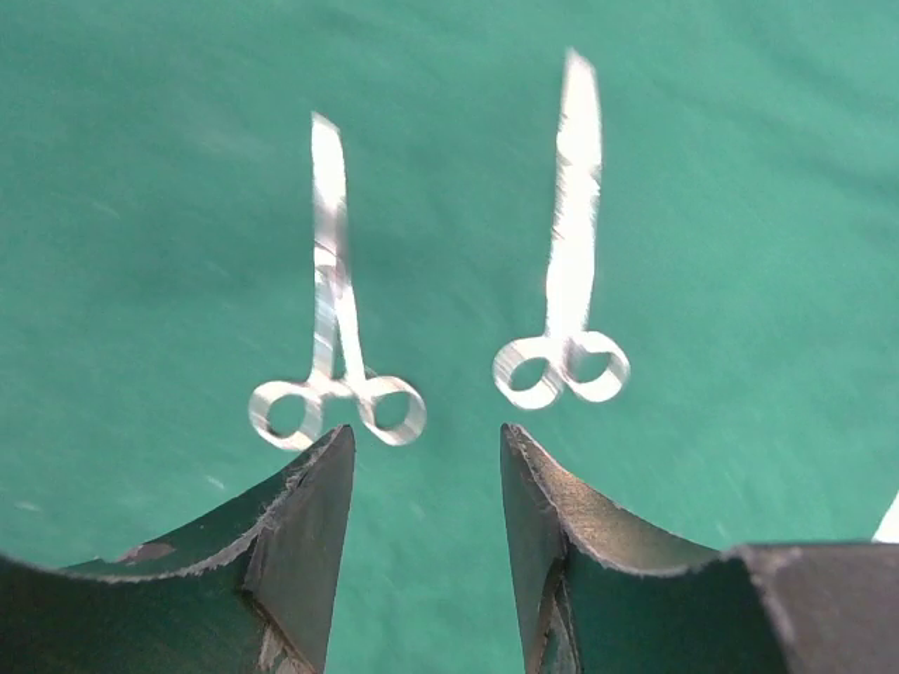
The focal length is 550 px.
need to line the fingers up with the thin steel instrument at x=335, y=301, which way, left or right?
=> Left
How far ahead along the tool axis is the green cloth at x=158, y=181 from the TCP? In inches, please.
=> Around 3.0 in
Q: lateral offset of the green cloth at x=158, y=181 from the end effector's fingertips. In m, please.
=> 0.089 m left
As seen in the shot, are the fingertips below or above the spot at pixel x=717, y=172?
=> Below
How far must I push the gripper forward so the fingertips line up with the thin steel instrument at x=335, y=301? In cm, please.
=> Around 6.7 cm
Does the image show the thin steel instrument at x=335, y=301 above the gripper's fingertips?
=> Yes
